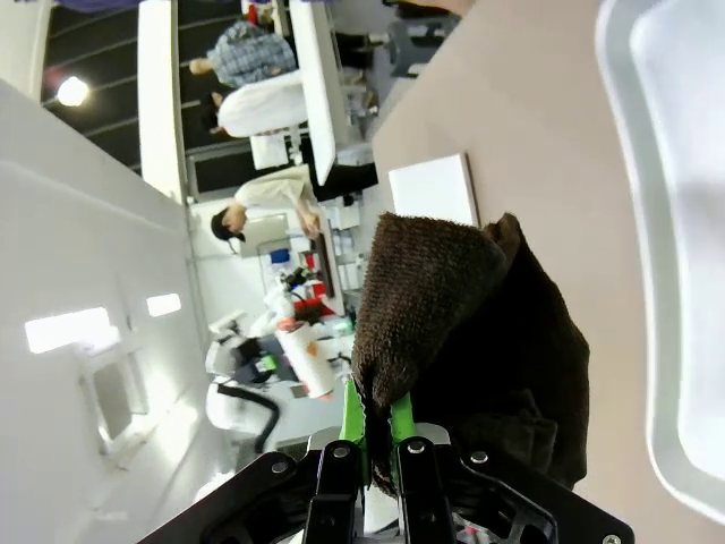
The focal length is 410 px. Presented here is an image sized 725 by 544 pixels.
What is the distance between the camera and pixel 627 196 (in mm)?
273

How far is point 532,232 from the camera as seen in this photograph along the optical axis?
419 mm

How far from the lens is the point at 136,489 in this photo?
2533 millimetres

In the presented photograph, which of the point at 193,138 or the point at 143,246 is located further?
the point at 193,138

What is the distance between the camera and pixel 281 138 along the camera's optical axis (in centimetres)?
486.9

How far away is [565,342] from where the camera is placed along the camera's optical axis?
0.501 ft

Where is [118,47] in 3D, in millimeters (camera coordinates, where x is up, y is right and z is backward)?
(4161, -4368, -5653)

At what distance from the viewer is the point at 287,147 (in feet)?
16.295

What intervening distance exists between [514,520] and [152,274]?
15.438 ft

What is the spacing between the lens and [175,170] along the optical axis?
19.349 ft

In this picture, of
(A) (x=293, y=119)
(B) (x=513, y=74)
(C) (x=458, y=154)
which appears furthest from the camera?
(A) (x=293, y=119)

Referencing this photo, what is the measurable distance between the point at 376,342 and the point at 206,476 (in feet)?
16.710

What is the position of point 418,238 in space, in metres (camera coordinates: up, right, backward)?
(0.013, 0.018, -0.132)

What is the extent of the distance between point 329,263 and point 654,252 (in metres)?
2.130

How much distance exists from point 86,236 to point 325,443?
338.8 cm

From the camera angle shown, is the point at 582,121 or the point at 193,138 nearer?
the point at 582,121

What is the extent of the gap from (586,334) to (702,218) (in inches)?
7.01

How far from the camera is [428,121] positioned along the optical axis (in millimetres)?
630

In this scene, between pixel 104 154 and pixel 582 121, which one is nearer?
pixel 582 121

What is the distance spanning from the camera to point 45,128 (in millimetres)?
2109

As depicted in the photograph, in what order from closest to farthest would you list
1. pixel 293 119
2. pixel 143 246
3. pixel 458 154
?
pixel 458 154 < pixel 293 119 < pixel 143 246

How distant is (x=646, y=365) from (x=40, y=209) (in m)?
2.928

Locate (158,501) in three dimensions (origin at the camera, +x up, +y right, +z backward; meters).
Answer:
(-1.863, -1.711, -2.819)
